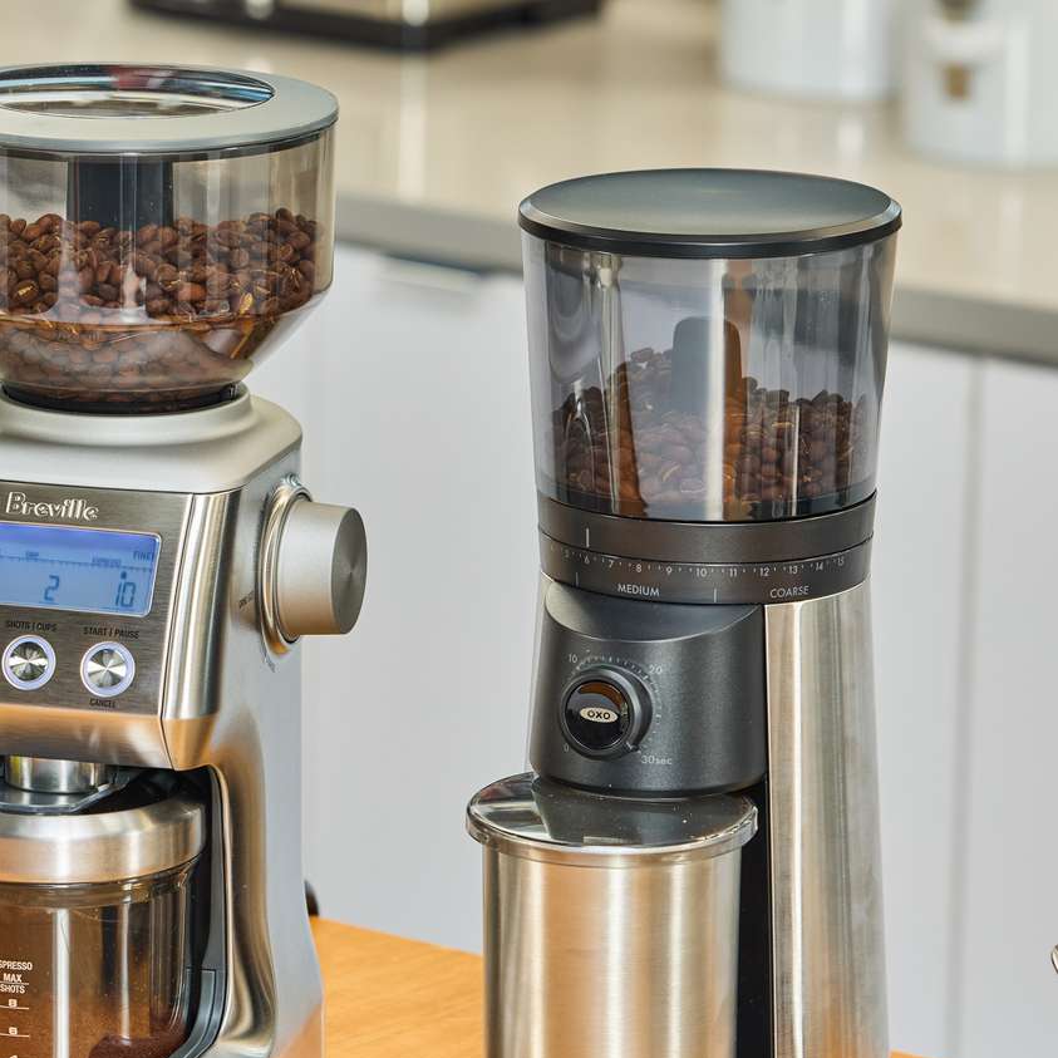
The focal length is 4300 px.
Input: Is the black plastic lid seen at (710,215) out past 0.8 metres from the camera?
1) No
2) Yes
Output: 2
Input: Need depth of pixel (10,510) from the camera.
1) 0.46 metres
2) 1.72 metres
3) 0.89 metres
Output: 2
Input: The stainless steel coffee grinder seen at (695,653) is how far from the camera?
1) 1.73 metres
2) 2.89 metres
Output: 1
Input: please estimate depth for pixel (42,412)
1) 1.74 metres
2) 2.91 metres
3) 1.04 metres
4) 0.62 metres
Output: 1
